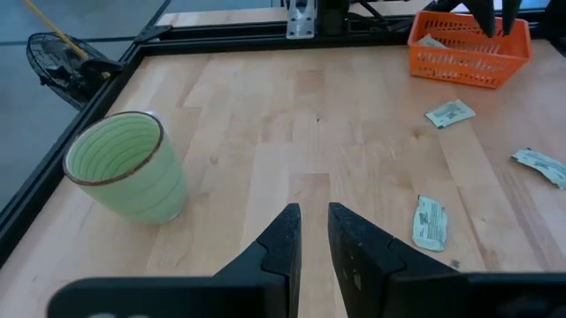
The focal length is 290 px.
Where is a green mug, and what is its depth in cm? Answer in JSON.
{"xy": [120, 162], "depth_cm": 29.7}
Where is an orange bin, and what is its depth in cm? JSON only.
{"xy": [480, 60], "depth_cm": 38.2}
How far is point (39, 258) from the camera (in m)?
0.304
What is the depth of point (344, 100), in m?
0.425
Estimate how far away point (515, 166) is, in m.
0.326
